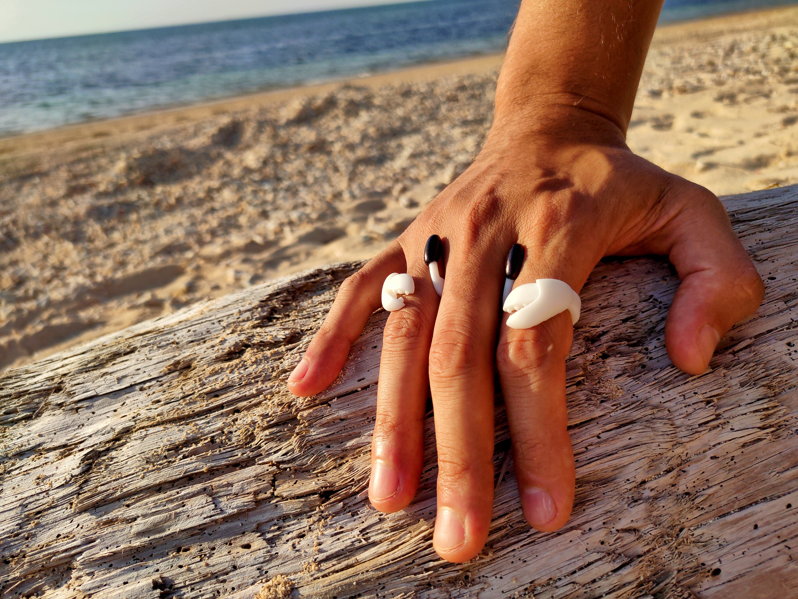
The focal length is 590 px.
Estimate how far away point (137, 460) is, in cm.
19.0
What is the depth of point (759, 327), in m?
0.193
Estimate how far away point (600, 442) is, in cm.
17.5
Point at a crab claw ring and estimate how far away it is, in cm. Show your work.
Pixel: (541, 303)
Edges: (504, 310), (579, 295)
Size in pixels = √((579 − 504)² + (310 − 295)²) = 76 px
Physical size ≈ 2.2 cm
Depth = focal length × physical size / size in pixels = 590 × 2.2 / 76 = 17.1 cm
